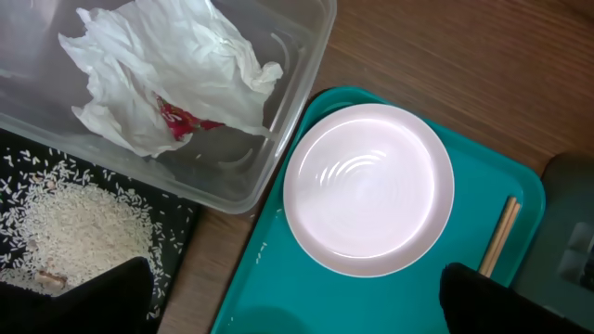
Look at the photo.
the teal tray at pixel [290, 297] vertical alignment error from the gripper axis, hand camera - 21 cm down
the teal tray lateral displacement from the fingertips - 1 cm to the left
